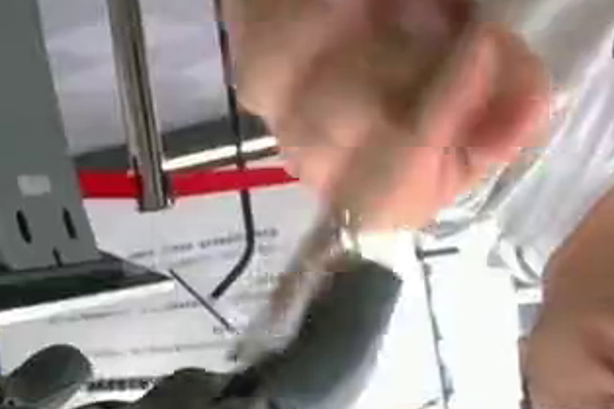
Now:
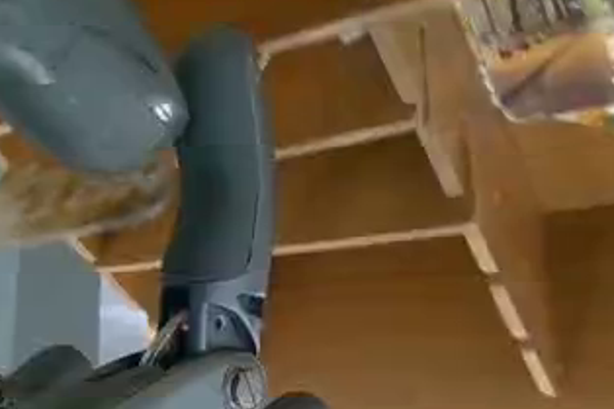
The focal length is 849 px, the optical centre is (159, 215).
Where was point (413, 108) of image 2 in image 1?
out of view
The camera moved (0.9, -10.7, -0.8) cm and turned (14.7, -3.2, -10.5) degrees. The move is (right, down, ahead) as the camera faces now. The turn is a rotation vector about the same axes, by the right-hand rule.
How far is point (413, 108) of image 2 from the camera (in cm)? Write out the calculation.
In image 1: out of view, so can't triangulate
Estimated depth ≈ 15.0 cm
